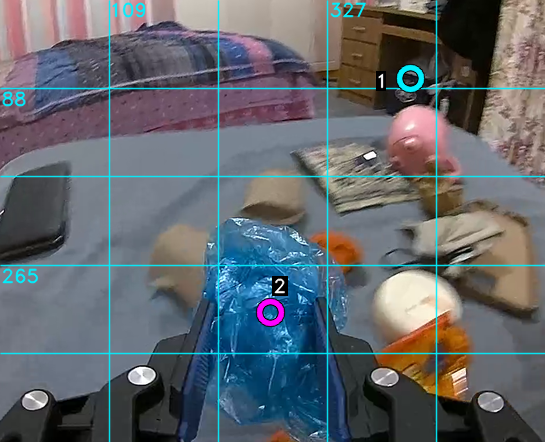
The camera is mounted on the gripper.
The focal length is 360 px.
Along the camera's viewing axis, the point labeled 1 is 2118 millimetres out.
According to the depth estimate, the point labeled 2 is 116 millimetres from the camera.
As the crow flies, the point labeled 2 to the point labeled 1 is 2405 millimetres.
